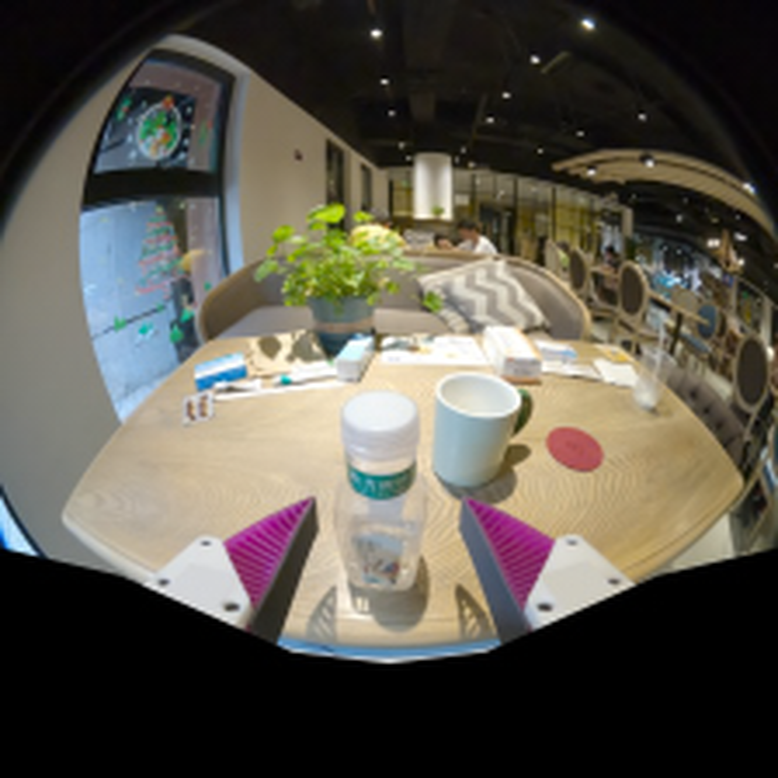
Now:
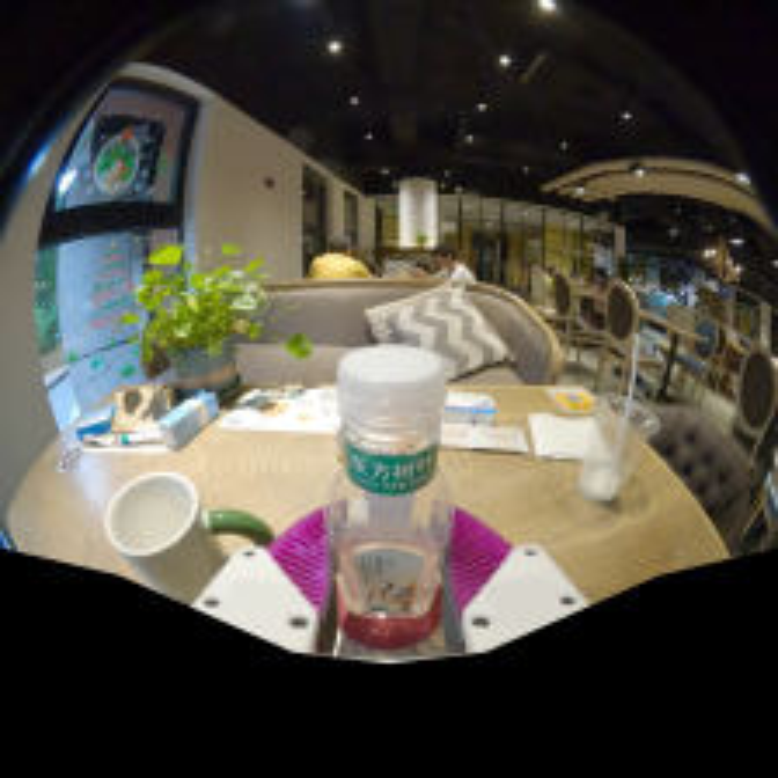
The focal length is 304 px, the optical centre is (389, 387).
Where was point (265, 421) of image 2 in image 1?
[422, 358]
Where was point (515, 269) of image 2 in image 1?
[524, 241]
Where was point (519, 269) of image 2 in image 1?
[527, 242]
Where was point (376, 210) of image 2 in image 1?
[389, 182]
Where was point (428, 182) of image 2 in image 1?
[445, 157]
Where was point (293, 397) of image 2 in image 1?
[428, 342]
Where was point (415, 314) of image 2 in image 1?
[467, 282]
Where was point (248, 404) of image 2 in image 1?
[394, 347]
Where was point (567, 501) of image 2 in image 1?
[631, 406]
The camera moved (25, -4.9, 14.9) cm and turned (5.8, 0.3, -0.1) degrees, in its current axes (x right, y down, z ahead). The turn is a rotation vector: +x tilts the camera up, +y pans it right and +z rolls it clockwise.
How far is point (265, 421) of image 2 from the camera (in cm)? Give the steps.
Same point in image 1: (422, 358)
Lens distortion: too large to triangulate
Depth ~ 43.6 cm
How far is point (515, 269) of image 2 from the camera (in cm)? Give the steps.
Same point in image 1: (524, 241)
Lens distortion: too large to triangulate
Depth ~ 543.1 cm
